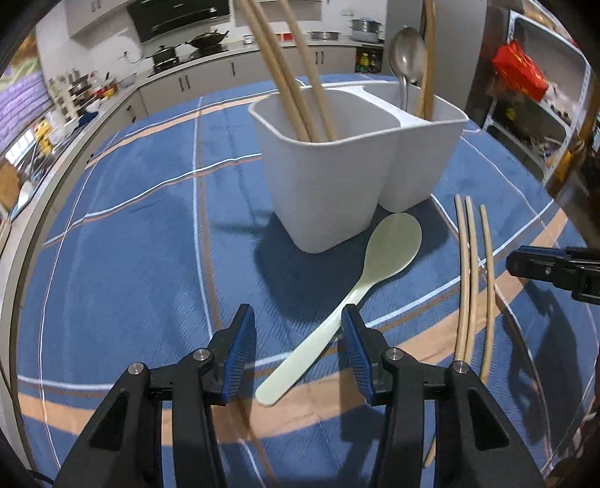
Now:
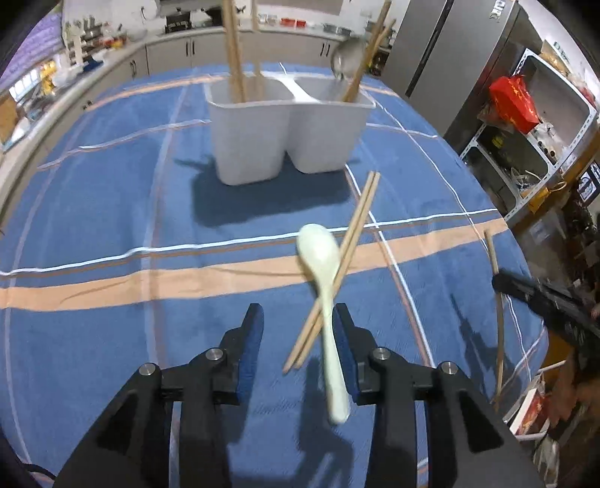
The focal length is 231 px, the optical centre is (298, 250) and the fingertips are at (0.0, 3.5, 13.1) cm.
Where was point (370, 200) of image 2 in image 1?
[474, 234]
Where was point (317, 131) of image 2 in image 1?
[416, 160]
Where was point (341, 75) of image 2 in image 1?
[405, 78]
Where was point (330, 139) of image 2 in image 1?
[427, 166]
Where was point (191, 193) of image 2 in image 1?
[256, 271]
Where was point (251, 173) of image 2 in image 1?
[343, 230]
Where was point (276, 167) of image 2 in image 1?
[372, 214]
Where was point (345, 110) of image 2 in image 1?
[447, 128]
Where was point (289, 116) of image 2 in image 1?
[396, 146]
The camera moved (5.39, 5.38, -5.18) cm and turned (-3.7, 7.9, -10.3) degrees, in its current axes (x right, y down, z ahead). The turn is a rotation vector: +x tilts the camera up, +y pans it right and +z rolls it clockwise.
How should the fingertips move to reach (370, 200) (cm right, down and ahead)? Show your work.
In image 1: (474, 234)
Lens distortion: too large to triangulate
Estimated depth ≈ 24.4 cm
Right of the camera ≈ 8.0 cm
Down from the camera ≈ -5.6 cm
Offset = (right, down, depth) - fingertips = (8.0, -5.6, 24.4) - (0.0, 3.5, 13.1) = (8.0, -9.1, 11.3) cm
Between the fingers? no
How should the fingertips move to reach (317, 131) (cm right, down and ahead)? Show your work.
In image 1: (416, 160)
Lens distortion: too large to triangulate
Estimated depth ≈ 19.2 cm
Right of the camera ≈ 1.7 cm
Down from the camera ≈ -10.9 cm
Offset = (right, down, depth) - fingertips = (1.7, -10.9, 19.2) - (0.0, 3.5, 13.1) = (1.7, -14.4, 6.1) cm
Between the fingers? no
